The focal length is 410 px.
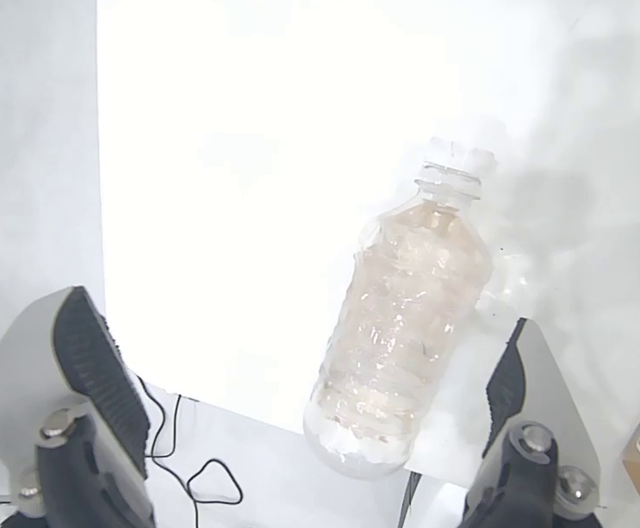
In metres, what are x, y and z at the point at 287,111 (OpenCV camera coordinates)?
(-0.019, -0.088, 0.245)

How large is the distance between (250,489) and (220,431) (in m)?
0.20

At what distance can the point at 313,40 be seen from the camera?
232 mm

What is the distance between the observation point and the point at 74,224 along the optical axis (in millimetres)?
1078

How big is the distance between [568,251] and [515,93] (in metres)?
0.09

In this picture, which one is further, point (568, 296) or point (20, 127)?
point (20, 127)

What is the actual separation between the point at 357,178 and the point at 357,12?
84mm

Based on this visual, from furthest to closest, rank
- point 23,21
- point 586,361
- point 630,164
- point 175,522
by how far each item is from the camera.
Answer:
point 175,522
point 23,21
point 586,361
point 630,164

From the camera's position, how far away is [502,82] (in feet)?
0.70

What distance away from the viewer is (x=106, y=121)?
280mm

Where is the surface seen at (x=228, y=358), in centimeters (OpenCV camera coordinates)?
(-6.8, 7.0, 29.9)

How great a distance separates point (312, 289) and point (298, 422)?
4.14 inches

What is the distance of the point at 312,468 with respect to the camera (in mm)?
1034

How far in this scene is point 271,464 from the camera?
106.7cm

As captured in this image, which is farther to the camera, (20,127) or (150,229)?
(20,127)

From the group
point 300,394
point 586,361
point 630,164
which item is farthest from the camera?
point 300,394

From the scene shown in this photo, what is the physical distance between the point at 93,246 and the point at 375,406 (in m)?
1.04

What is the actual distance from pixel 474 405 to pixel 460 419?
0.56 inches

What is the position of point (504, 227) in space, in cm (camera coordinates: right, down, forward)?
(10.0, -1.9, 22.8)

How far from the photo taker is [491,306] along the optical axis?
0.24m

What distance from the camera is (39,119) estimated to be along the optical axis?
1035 millimetres

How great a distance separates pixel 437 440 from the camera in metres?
0.27
